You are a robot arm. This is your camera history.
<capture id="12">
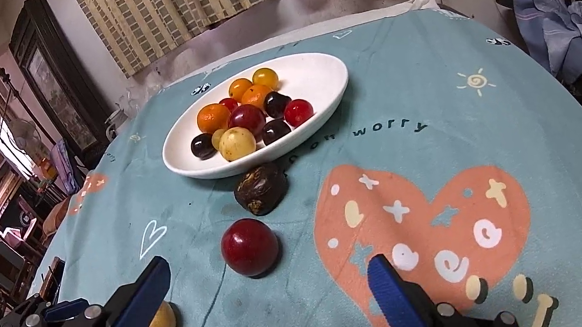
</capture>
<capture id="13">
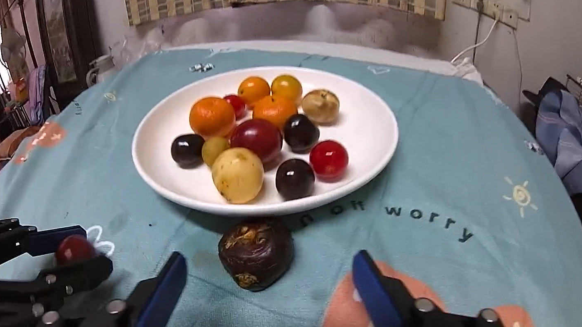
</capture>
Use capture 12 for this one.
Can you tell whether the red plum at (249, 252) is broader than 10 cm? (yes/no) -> No.
